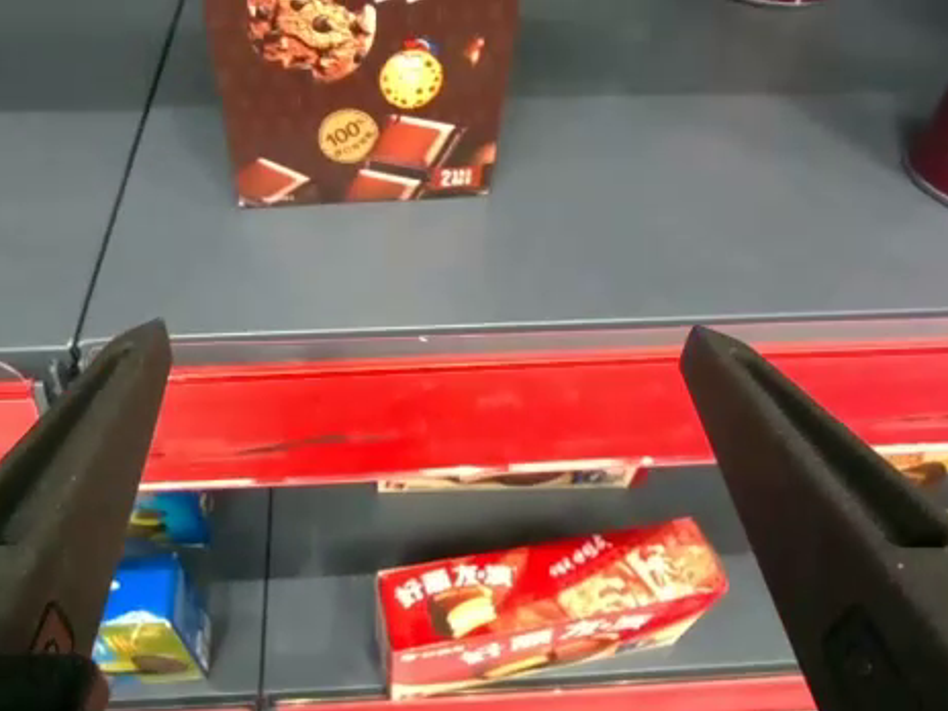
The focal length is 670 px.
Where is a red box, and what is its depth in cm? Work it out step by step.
Position in the image: (552, 599)
Edge pixels: (382, 636), (725, 577)
Apparent size = √((725 - 382)² + (636 - 577)²) = 348 px
Real size ≈ 23.0 cm
Distance from the camera = focal length × real size / apparent size = 670 × 23.0 / 348 = 44.3 cm
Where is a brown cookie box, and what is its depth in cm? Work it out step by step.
Position in the image: (360, 99)
Edge pixels: (223, 103), (503, 103)
Apparent size = 503 - 223 = 280 px
Real size ≈ 8.7 cm
Distance from the camera = focal length × real size / apparent size = 670 × 8.7 / 280 = 20.8 cm
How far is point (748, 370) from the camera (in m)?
0.109
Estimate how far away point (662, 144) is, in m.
0.257
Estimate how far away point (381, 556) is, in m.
0.566
